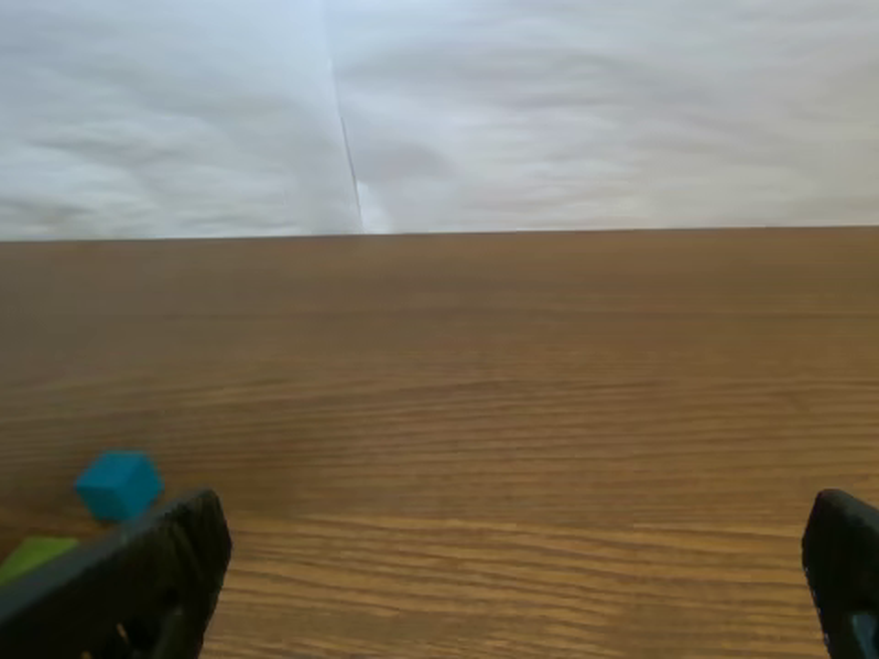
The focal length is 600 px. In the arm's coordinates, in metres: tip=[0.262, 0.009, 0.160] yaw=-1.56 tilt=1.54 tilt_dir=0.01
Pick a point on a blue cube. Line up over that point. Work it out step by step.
Blue cube: at (119, 484)
Going straight down, the gripper lands: below the image
Error right in the image ≈ -0.223 m
Error up in the image ≈ 0.162 m
Image right, in the arm's axes = (cos(yaw), sin(yaw)) = (cos(-1.56), sin(-1.56)) = (0.011, -1.000)
Image up, in the arm's axes = (-sin(yaw), cos(yaw)) = (1.000, 0.011)
Move = error right · image right + error up · image up = -0.223 · (0.011, -1.000) + 0.162 · (1.000, 0.011) = (0.160, 0.225) m
Goal = tip + move = (0.262, 0.009) + (0.160, 0.225) = (0.422, 0.234) m
Distance to move = √(0.160² + 0.225²) = 0.276 m
Already lined up (within 0.02 m)? 0.276 ≥ 0.02, so no
